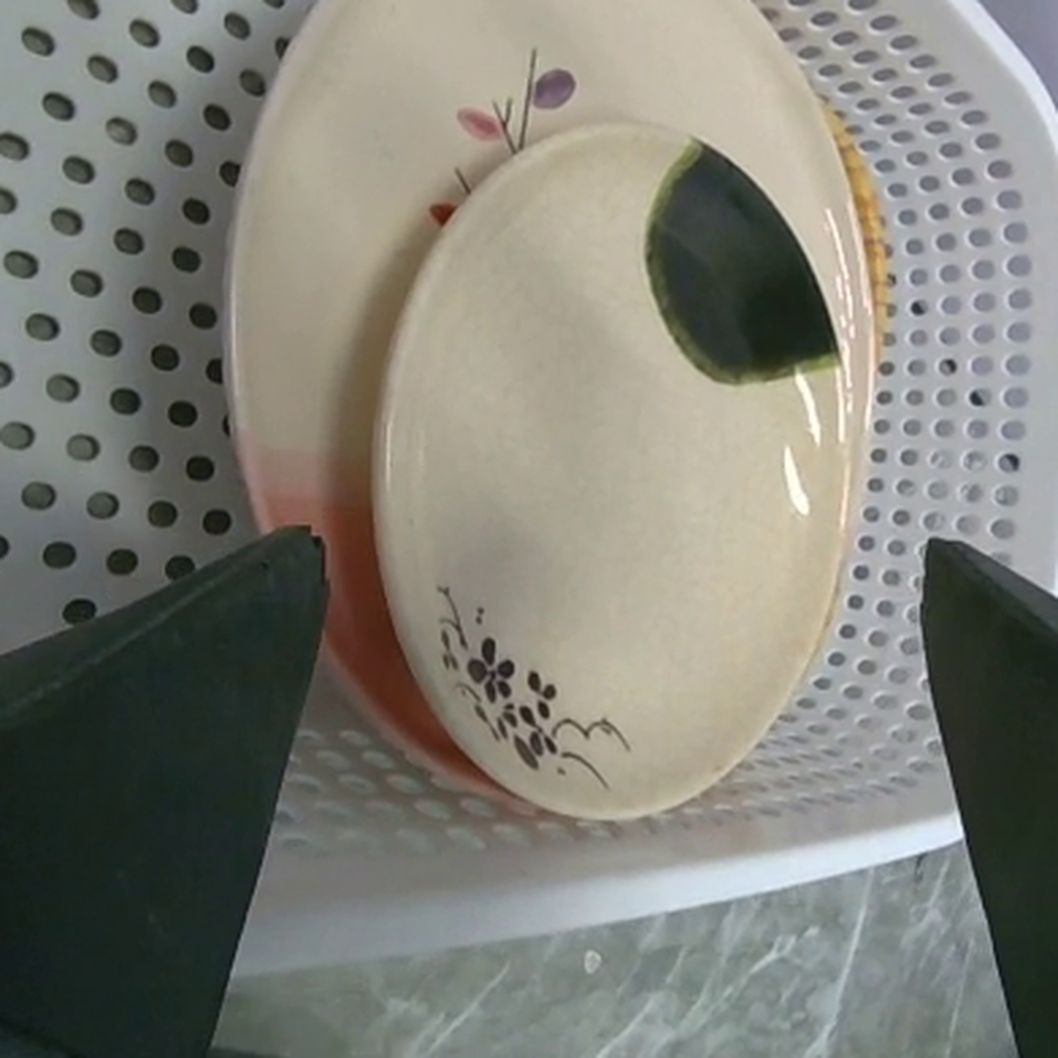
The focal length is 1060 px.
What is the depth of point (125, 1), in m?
0.21
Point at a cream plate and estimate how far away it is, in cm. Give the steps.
Location: (618, 458)
Edges: (615, 125), (615, 815)
Size in pixels = 815 - 125 = 690 px
True size ≈ 15.3 cm
Distance = focal length × true size / size in pixels = 1060 × 15.3 / 690 = 23.5 cm
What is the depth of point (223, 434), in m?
0.23
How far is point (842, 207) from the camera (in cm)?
31.3
